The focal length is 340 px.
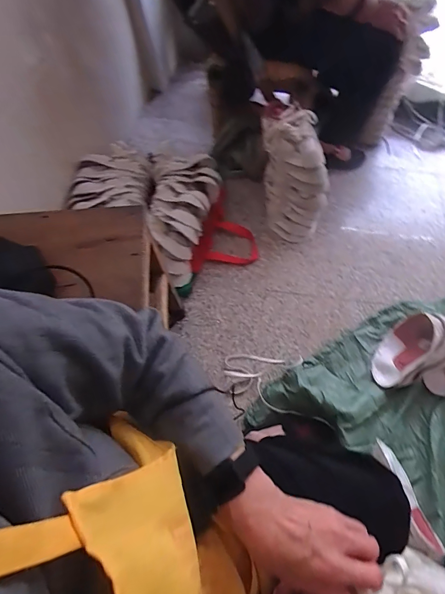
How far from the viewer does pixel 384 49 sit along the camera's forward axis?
85.5 cm

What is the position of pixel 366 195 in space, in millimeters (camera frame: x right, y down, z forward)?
(485, -336, 1050)

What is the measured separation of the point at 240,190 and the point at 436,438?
2.785 feet

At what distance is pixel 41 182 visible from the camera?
863mm

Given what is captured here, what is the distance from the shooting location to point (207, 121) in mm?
1161

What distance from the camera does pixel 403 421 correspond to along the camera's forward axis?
71.7 cm

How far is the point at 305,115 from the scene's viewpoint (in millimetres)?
815

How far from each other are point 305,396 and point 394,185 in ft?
2.61

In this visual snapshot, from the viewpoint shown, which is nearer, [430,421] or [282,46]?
[430,421]

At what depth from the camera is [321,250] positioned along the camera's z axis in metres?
0.97

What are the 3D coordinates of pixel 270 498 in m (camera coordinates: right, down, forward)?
(0.050, 0.200, 0.331)

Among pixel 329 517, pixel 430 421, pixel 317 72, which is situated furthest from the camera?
pixel 317 72

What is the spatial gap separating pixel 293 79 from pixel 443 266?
2.285ft

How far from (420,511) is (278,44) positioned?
3.700 feet

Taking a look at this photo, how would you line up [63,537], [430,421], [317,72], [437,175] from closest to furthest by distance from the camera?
1. [63,537]
2. [430,421]
3. [317,72]
4. [437,175]

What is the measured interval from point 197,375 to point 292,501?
16.2 cm

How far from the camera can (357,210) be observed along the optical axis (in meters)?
1.03

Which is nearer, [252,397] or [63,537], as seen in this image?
[63,537]

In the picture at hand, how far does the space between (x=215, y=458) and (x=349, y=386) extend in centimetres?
55.6

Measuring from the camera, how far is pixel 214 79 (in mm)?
980

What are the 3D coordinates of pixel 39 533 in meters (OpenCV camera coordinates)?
(-0.092, 0.123, 0.198)

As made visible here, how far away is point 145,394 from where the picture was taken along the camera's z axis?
14.00 inches

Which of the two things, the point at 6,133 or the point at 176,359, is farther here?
the point at 6,133
